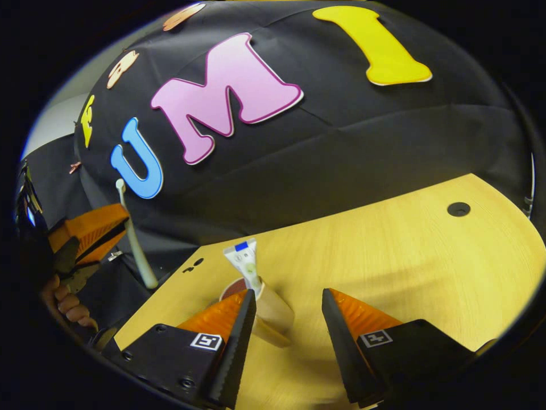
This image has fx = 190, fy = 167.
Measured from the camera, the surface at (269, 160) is 17.1 inches away.
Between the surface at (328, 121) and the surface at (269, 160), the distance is 6.9 inches.
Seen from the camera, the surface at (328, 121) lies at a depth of 13.2 inches.
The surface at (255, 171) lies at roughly 18.3 inches from the camera.
